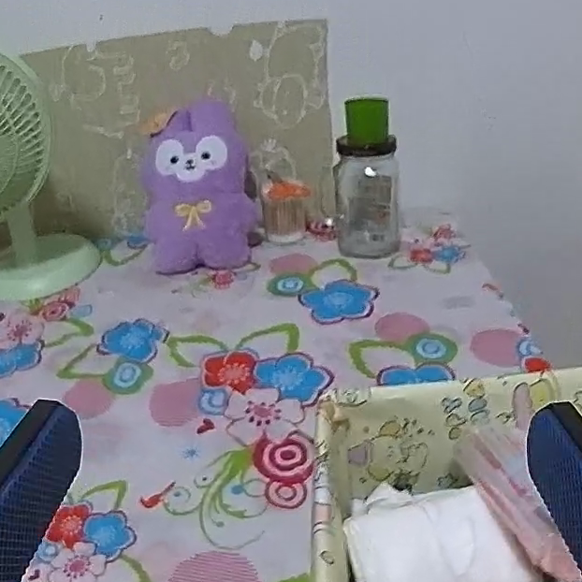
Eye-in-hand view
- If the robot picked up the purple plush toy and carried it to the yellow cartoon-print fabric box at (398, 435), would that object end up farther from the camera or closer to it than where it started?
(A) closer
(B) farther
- A
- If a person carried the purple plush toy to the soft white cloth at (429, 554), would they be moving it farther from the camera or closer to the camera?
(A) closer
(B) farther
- A
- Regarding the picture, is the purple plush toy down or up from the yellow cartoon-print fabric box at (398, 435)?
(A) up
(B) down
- A
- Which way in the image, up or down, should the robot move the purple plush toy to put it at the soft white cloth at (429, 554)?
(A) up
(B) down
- B
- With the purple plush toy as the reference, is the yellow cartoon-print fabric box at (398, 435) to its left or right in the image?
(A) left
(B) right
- B
